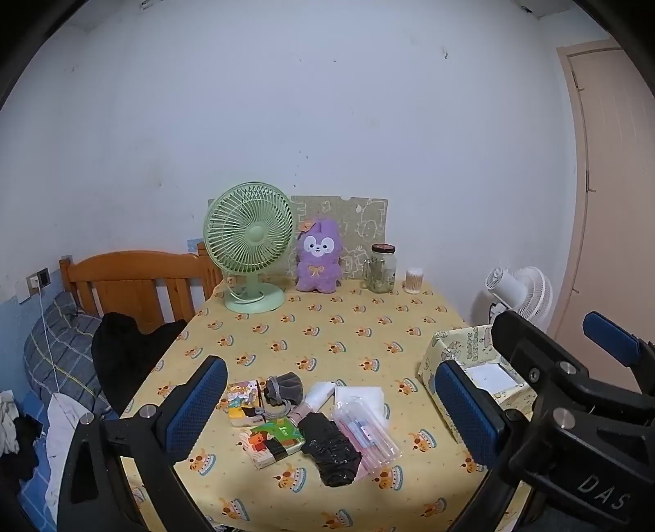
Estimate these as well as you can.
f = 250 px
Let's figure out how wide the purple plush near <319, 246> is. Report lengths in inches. The purple plush near <319, 246>: about 4.9 inches.
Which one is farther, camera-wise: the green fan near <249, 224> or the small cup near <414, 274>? The small cup is the farther one.
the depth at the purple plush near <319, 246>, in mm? I'd estimate 746 millimetres.
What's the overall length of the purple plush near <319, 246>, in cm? I'd put the purple plush near <319, 246> at 22.5 centimetres.
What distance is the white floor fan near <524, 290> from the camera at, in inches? Roughly 28.9 inches.
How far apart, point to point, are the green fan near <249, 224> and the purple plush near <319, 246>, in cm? I get 27.2 centimetres.
